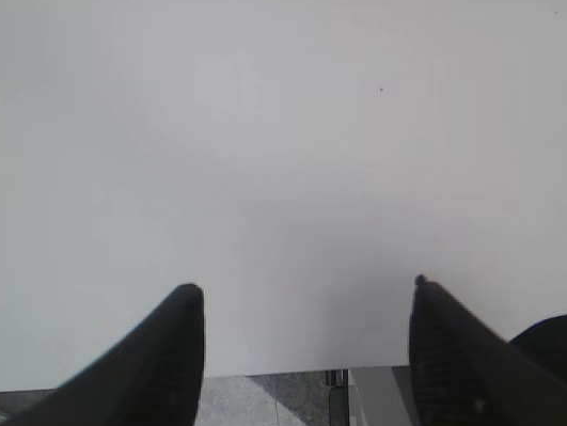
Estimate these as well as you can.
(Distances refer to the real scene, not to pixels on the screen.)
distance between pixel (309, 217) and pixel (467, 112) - 11.3 centimetres
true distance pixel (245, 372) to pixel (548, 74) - 25.5 centimetres
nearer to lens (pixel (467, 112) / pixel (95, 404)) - pixel (95, 404)
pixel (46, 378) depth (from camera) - 34.2 centimetres
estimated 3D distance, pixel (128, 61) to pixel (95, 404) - 27.8 centimetres
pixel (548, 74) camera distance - 30.2 centimetres
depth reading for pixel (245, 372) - 33.4 centimetres
